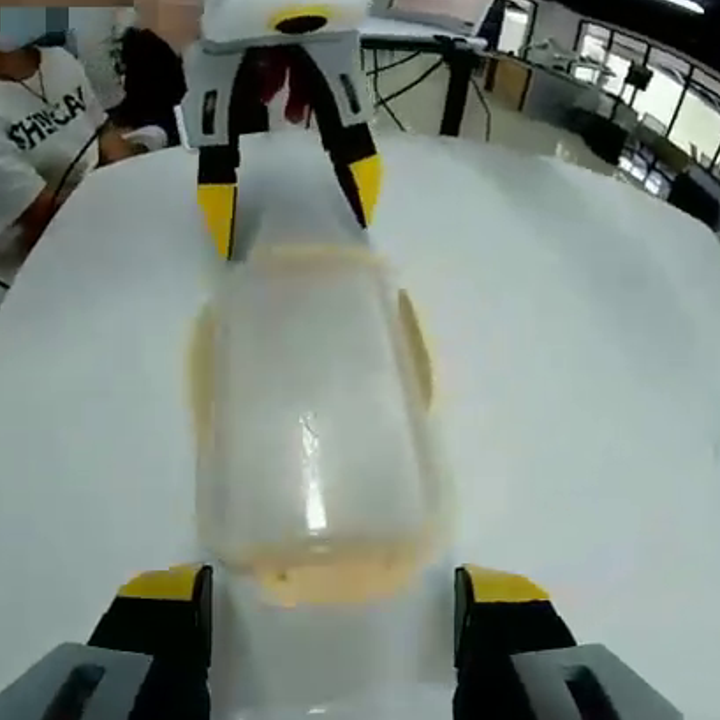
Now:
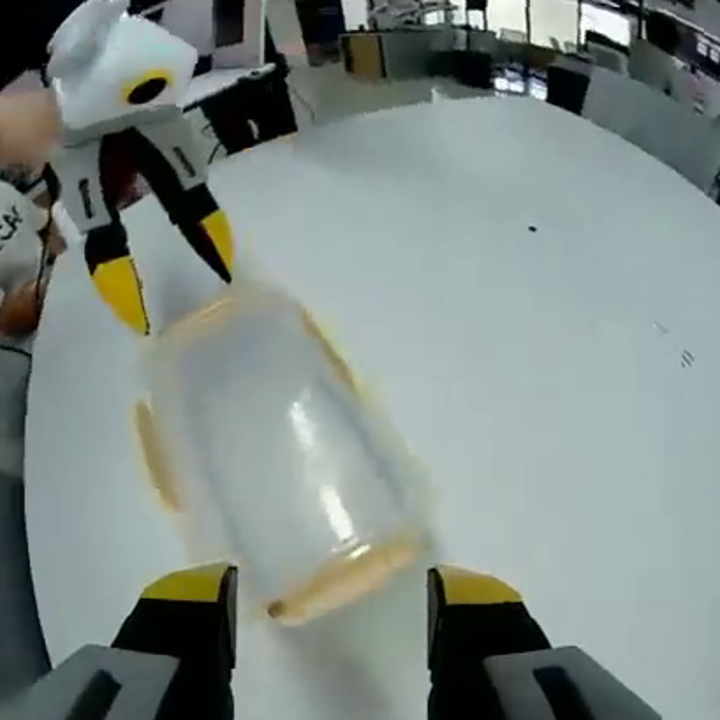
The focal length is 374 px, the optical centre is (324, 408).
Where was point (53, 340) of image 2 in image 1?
[16, 324]
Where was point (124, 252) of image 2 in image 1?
moved
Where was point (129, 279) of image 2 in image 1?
moved
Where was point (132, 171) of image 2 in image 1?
moved
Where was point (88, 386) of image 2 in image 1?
[31, 487]
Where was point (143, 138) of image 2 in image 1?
moved
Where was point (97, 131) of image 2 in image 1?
moved
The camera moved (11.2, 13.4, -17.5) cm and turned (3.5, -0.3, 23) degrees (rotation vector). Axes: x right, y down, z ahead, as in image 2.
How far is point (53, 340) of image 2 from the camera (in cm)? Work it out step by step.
In image 1: (16, 324)
Lens distortion: too large to triangulate
Depth ≈ 38.8 cm
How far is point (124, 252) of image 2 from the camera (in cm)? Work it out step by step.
In image 1: it moved, so can't triangulate
Depth ≈ 17.4 cm
